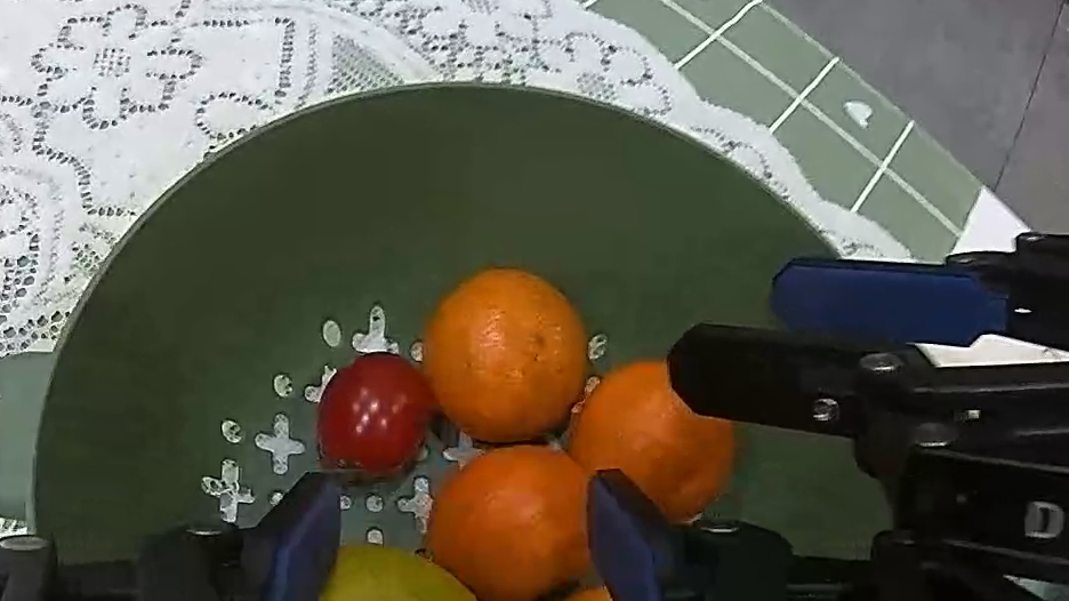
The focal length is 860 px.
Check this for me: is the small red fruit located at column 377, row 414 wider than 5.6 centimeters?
no

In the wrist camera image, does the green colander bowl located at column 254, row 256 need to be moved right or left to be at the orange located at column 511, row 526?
right

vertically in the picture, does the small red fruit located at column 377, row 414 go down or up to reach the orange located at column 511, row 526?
down

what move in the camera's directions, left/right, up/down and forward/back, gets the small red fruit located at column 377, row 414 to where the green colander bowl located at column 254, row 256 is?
2.9 centimeters to the left, 4.0 centimeters up and 1.1 centimeters back

